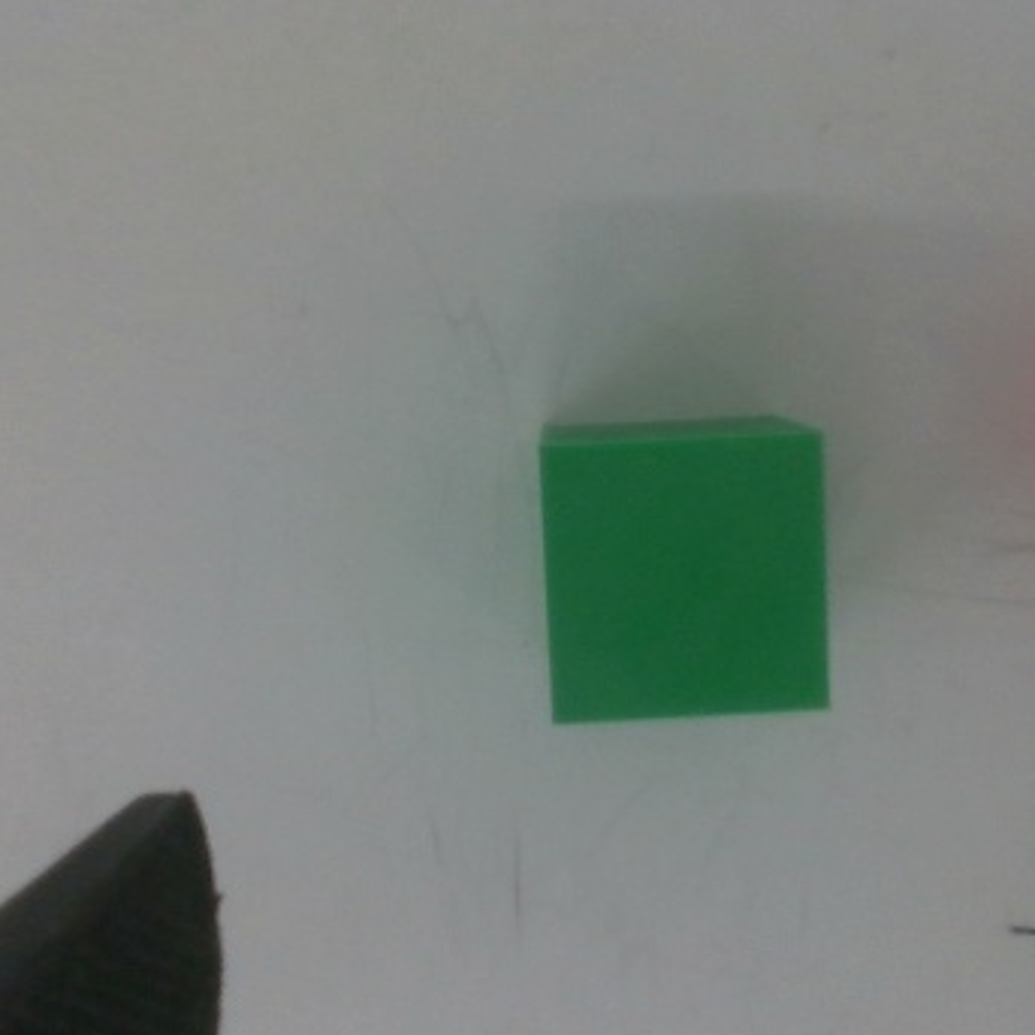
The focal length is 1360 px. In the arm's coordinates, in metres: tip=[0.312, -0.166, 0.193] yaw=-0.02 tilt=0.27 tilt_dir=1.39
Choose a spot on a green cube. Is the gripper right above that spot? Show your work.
Green cube: at (680, 499)
Going straight down, the gripper lands at: (608, 628)
Offset right in the image ≈ 0.014 m
Offset up in the image ≈ 0.021 m
Image right, in the arm's axes = (cos(yaw), sin(yaw)) = (cos(-0.02), sin(-0.02)) = (1.000, -0.020)
Image up, in the arm's axes = (-sin(yaw), cos(yaw)) = (0.020, 1.000)
Move = offset right × image right + offset up × image up = 0.014 × (1.000, -0.020) + 0.021 × (0.020, 1.000) = (0.014, 0.021) m
Target = tip + move = (0.312, -0.166) + (0.014, 0.021) = (0.326, -0.145) m
Distance to move = √(0.014² + 0.021²) = 0.025 m
Lined up (within 0.02 m)? 0.025 ≥ 0.02, so no
